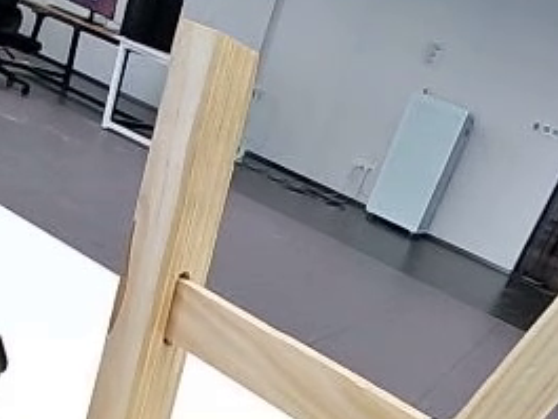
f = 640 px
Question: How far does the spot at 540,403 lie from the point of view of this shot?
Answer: It's roughly 17.6 cm from the lens.

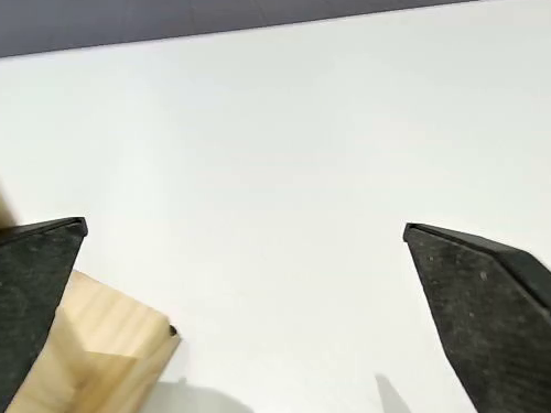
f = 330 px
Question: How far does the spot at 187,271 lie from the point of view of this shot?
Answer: It's roughly 18.9 cm from the lens.

